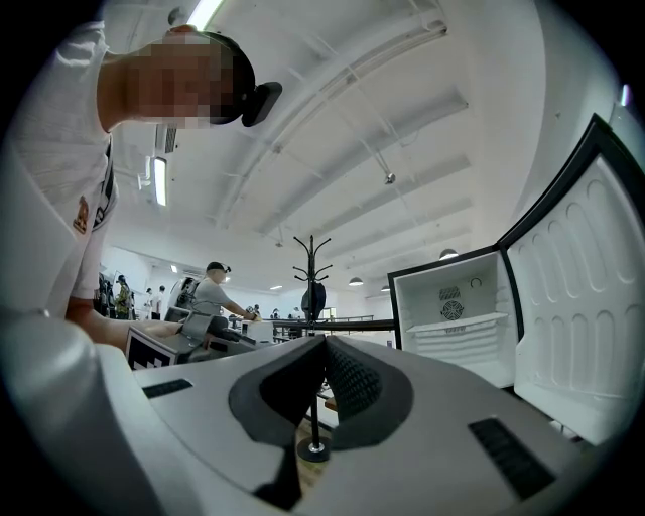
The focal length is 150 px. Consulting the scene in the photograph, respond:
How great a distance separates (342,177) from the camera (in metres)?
3.49

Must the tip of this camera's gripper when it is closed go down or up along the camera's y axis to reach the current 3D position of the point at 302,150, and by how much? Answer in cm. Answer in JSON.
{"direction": "up", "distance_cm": 238.9}

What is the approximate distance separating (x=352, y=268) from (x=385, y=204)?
3.23 meters

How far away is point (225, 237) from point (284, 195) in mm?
3037

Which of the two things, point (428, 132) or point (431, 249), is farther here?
point (431, 249)

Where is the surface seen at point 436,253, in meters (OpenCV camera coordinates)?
(4.742, -0.204, 5.516)

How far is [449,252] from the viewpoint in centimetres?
495.3

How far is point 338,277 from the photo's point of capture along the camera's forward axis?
6.62m

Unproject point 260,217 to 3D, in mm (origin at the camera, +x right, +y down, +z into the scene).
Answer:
(-2100, -1375, 4781)

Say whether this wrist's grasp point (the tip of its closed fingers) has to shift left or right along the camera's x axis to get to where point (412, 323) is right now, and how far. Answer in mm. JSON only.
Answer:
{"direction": "right", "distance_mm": 478}

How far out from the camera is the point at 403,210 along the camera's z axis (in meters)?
4.33

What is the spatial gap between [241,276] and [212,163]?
4.09 meters

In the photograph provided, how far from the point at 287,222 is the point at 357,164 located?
9.481ft

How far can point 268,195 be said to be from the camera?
156.14 inches

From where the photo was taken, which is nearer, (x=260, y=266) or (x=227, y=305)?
(x=227, y=305)

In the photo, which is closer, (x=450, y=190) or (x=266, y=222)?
(x=450, y=190)

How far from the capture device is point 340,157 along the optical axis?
3.11 m

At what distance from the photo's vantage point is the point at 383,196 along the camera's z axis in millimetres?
4001

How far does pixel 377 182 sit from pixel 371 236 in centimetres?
220.2

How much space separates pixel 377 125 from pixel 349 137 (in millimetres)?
632

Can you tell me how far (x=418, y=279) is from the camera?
0.62m

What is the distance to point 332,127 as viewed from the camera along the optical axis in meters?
2.46

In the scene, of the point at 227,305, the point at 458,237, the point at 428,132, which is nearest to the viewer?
the point at 227,305

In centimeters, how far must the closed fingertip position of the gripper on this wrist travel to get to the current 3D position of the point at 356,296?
628.2

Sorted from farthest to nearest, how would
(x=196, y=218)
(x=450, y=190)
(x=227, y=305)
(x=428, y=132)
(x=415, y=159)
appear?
(x=196, y=218), (x=450, y=190), (x=415, y=159), (x=428, y=132), (x=227, y=305)

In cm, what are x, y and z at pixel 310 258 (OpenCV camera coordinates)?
(-12.8, 0.2, 154.1)

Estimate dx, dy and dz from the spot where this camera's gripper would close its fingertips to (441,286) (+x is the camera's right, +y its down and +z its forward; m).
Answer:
(0.616, 0.093, 0.555)
